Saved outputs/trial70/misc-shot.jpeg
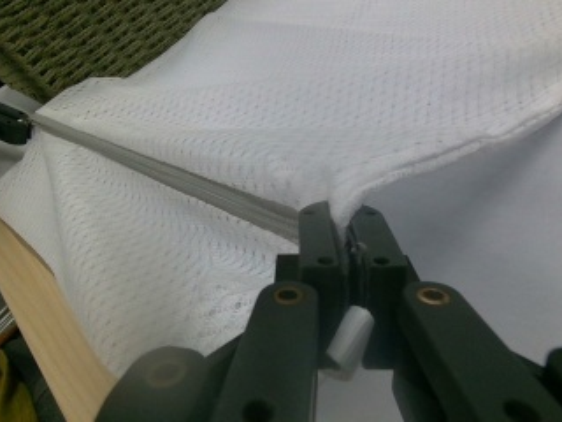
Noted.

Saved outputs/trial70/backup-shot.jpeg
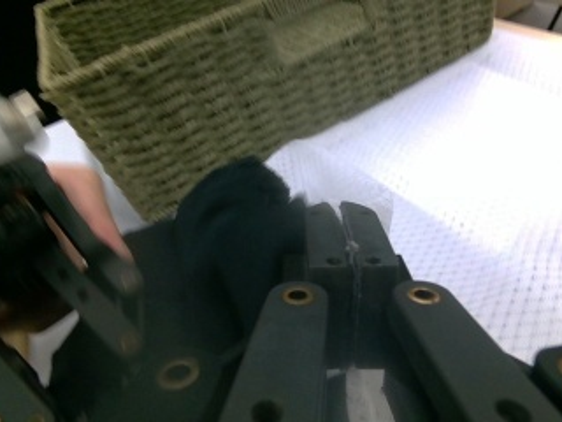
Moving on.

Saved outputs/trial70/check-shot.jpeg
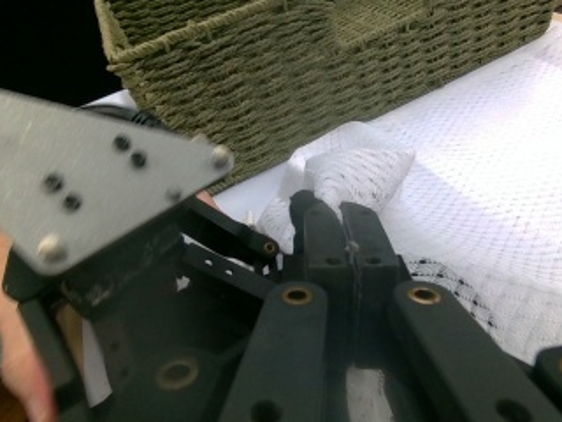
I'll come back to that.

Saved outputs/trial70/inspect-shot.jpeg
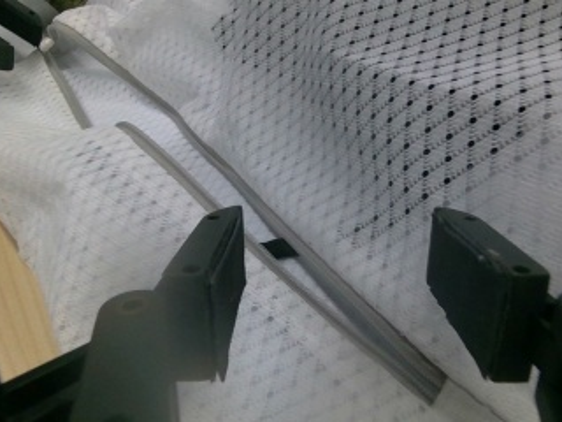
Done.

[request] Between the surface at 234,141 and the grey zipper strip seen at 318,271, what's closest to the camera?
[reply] the grey zipper strip seen at 318,271
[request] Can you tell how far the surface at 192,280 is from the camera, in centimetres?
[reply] 7.1cm
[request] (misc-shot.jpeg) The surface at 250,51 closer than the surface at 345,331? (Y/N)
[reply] N
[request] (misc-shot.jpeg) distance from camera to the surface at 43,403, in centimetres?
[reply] 28.9cm
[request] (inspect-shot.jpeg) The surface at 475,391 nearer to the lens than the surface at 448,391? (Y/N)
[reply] Y
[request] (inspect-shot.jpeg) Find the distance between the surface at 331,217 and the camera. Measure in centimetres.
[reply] 16.0cm
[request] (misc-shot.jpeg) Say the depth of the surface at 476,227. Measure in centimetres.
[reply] 17.3cm
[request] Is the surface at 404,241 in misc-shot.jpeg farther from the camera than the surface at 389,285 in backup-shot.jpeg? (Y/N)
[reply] Y
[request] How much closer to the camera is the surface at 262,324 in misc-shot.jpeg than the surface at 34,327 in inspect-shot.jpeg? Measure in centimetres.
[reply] 11.5cm
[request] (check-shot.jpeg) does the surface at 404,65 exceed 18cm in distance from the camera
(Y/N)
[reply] Y
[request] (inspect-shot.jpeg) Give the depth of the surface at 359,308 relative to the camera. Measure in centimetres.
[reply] 14.5cm
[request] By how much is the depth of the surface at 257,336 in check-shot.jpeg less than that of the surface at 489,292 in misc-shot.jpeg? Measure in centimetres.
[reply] 9.3cm
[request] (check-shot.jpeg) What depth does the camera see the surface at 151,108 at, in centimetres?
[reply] 25.8cm
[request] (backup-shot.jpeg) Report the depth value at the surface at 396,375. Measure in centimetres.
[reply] 6.8cm
